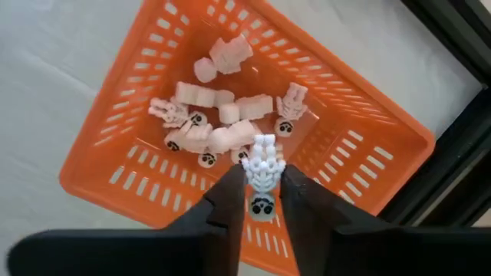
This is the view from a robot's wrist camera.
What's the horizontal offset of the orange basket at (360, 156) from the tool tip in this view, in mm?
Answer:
65mm right
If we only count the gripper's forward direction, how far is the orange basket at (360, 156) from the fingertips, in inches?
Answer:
about 2in
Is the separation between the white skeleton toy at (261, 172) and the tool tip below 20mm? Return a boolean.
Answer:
true
